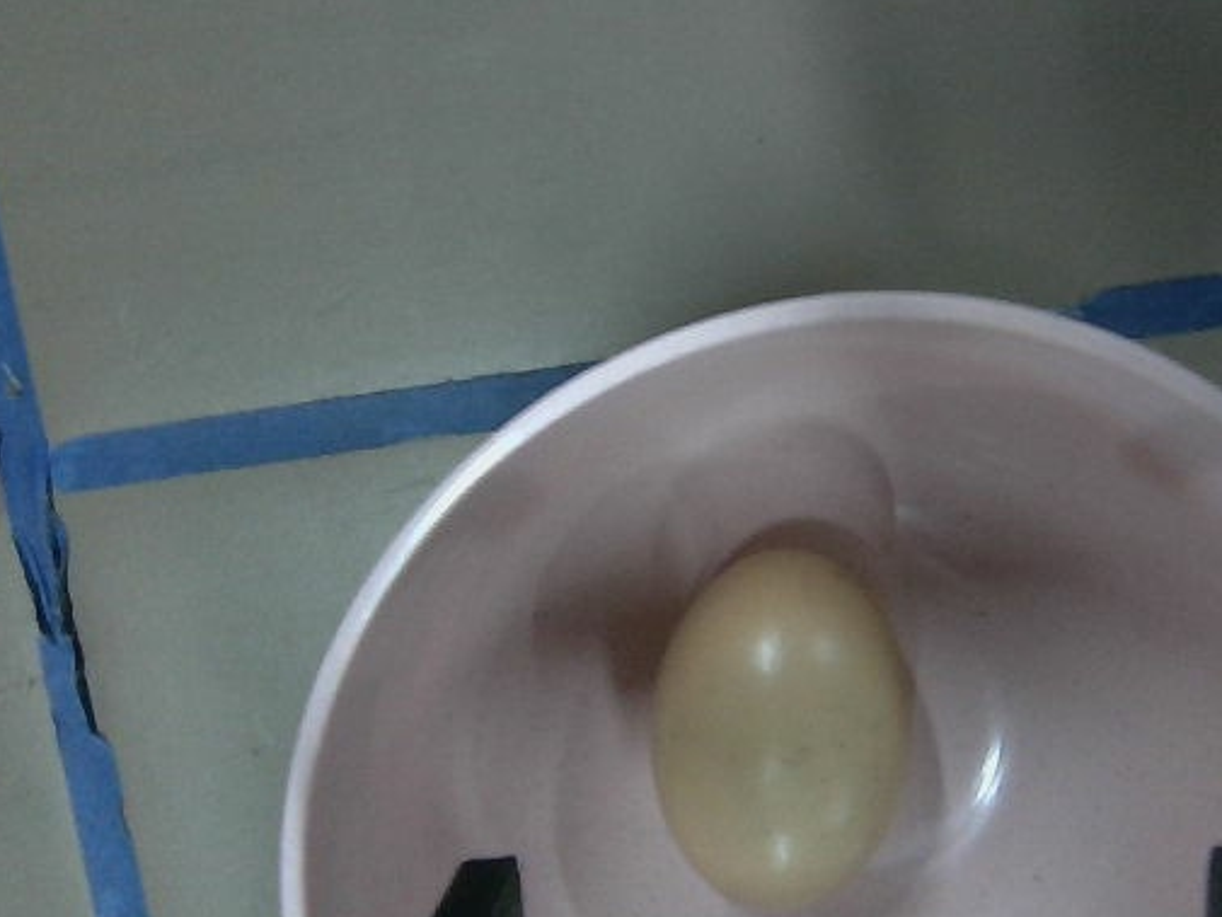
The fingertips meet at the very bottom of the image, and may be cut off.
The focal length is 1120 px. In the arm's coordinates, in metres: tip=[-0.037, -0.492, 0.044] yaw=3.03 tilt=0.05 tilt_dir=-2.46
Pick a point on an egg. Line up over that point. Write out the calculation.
Egg: at (787, 683)
Spot straight below the gripper: (847, 847)
Error right in the picture ≈ -0.009 m
Error up in the picture ≈ 0.025 m
Picture right, in the arm's axes = (cos(yaw), sin(yaw)) = (cos(3.03), sin(3.03)) = (-0.994, 0.111)
Picture up, in the arm's axes = (-sin(yaw), cos(yaw)) = (-0.111, -0.994)
Move = error right × picture right + error up × picture up = -0.009 × (-0.994, 0.111) + 0.025 × (-0.111, -0.994) = (0.006, -0.026) m
Goal = tip + move = (-0.037, -0.492) + (0.006, -0.026) = (-0.031, -0.518) m
Length of the move = √(0.006² + (-0.026)²) = 0.027 m
Already lined up (within 0.02 m)? 0.027 ≥ 0.02, so no
